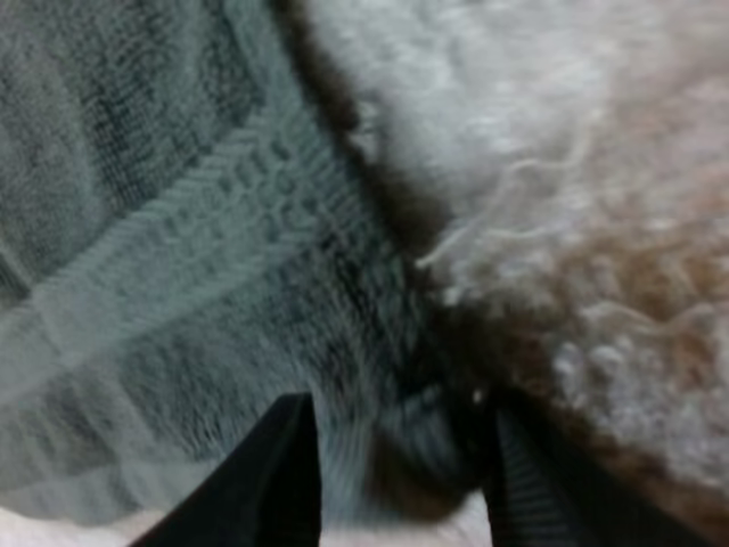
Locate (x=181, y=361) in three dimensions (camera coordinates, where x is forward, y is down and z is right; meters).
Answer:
(0.164, 0.018, -0.045)

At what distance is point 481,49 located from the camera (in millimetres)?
97

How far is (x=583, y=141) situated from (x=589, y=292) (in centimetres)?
2.2

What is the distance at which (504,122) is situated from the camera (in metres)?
0.099

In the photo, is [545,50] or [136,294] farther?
[136,294]

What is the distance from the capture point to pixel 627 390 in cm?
10.3

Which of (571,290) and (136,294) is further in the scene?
(136,294)

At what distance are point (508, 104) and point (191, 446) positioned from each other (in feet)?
0.386

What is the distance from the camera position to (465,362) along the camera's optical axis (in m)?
0.110

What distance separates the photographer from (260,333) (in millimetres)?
143

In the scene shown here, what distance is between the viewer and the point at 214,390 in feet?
0.523

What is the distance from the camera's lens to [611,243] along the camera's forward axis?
9.7 centimetres

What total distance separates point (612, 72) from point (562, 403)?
0.157 ft

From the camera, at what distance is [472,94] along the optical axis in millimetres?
100

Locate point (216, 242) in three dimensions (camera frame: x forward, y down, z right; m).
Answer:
(0.141, -0.009, -0.032)

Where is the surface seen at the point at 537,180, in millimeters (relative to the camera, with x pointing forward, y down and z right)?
(99, -15, 23)

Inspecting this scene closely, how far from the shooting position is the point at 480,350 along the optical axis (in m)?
0.108

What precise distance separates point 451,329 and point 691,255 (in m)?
0.036

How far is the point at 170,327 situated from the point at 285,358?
3.7 cm

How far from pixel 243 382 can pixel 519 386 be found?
68 mm

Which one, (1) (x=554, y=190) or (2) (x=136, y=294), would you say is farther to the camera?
(2) (x=136, y=294)
